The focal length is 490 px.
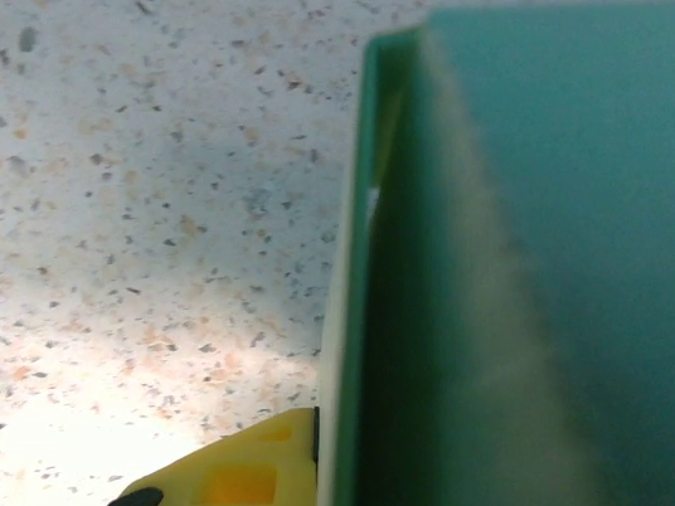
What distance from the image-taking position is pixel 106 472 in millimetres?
127

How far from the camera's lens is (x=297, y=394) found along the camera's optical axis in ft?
0.456

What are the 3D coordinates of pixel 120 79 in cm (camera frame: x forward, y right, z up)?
(11.6, -5.2, 4.1)

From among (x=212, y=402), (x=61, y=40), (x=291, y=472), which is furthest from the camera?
(x=212, y=402)

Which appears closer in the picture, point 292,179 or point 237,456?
point 237,456

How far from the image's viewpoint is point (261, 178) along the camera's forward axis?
0.421 ft

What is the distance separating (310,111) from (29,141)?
68 millimetres

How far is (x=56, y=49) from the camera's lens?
0.111 metres

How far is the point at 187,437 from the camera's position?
0.132m

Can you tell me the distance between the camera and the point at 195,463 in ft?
0.224

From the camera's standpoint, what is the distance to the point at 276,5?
124 mm

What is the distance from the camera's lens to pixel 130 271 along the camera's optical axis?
0.122 metres

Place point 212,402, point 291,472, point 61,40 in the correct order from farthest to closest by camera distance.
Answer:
point 212,402
point 61,40
point 291,472

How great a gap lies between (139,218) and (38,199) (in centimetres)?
2.3

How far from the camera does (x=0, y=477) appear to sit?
0.120m

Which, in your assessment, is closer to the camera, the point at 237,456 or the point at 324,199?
the point at 237,456

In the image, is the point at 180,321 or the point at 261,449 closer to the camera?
the point at 261,449

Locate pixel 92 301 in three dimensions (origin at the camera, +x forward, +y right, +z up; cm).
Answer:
(12.1, -6.1, -1.2)

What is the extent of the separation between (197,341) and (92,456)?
4.0 centimetres

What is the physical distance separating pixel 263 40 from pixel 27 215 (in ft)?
0.235

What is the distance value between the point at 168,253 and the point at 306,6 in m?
0.073

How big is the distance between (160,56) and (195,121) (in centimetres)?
1.7

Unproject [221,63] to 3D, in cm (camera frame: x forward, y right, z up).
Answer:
(12.2, -2.9, 4.7)
